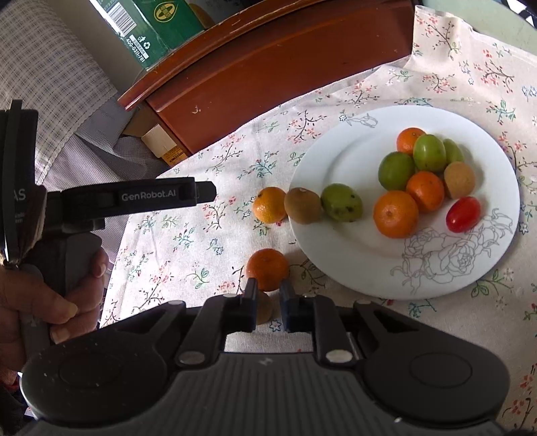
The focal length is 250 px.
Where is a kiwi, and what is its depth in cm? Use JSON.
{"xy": [302, 206], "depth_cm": 18.3}
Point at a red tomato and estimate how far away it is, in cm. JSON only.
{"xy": [463, 215], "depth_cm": 12.7}
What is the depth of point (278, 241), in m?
0.219
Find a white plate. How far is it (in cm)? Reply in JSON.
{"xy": [435, 262], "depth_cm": 13.1}
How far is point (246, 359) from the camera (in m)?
0.056
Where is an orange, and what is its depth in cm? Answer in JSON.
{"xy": [396, 212], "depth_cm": 14.6}
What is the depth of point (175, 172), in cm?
39.9
